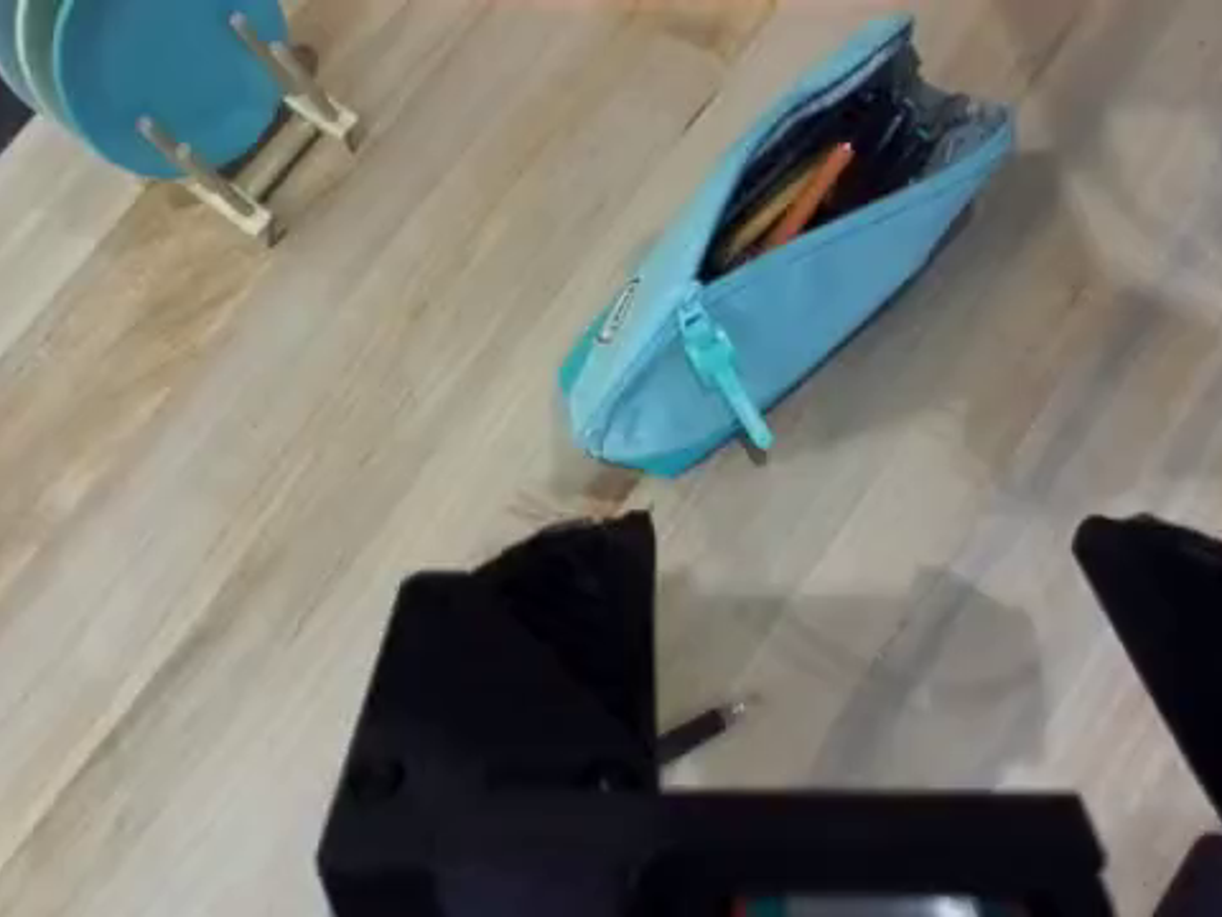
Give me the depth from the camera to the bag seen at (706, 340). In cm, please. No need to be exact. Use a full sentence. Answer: The bag seen at (706, 340) is at a depth of 37 cm.
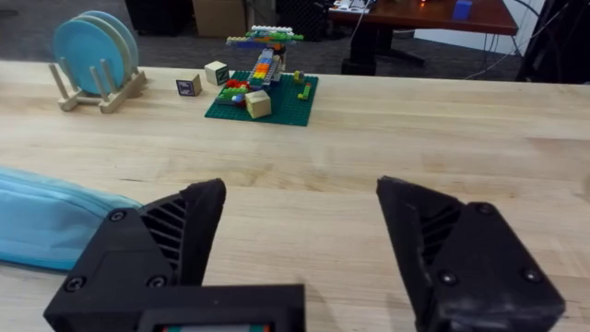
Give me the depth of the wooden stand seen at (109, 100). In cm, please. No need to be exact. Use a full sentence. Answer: The wooden stand seen at (109, 100) is at a depth of 53 cm.
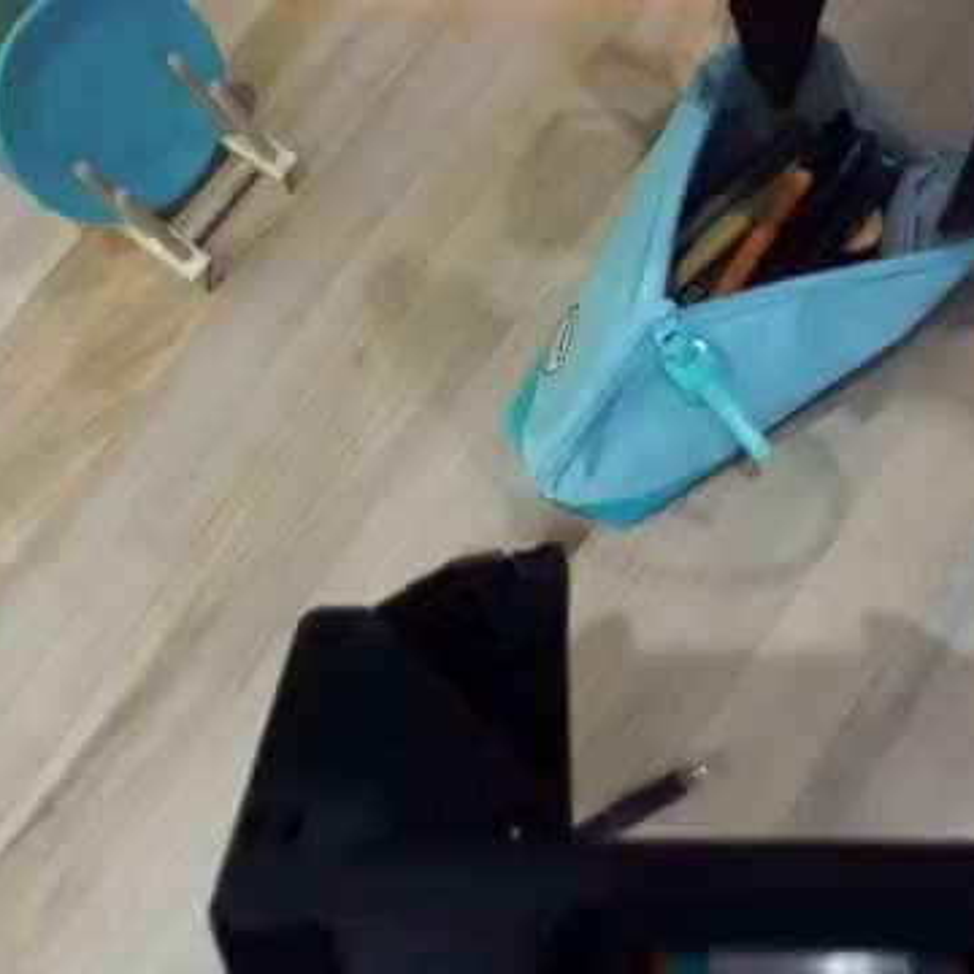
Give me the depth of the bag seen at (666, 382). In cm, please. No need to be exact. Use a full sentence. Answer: The bag seen at (666, 382) is at a depth of 39 cm.
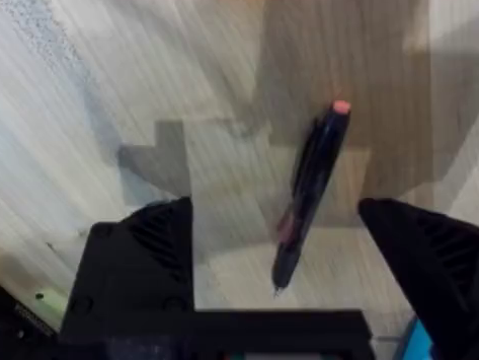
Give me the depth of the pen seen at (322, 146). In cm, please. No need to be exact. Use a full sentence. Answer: The pen seen at (322, 146) is at a depth of 17 cm.
